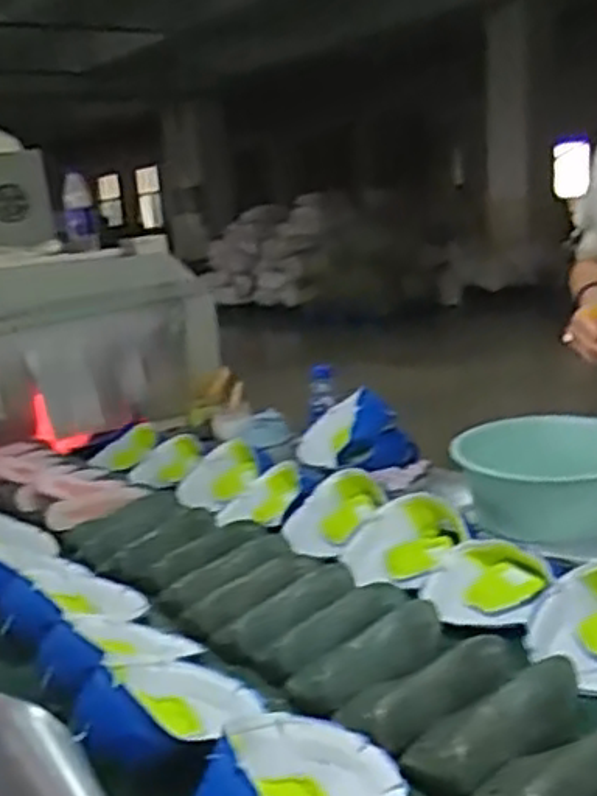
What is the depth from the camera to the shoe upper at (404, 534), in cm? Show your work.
Opposite edges: (443, 500), (360, 586)
Physical size parallel to the image plane ≈ 18.2 cm
Apparent size = √((443 - 360)² + (586 - 500)²) = 120 px
Focal length ≈ 890 px
Distance = focal length × physical size / apparent size = 890 × 18.2 / 120 = 135.0 cm
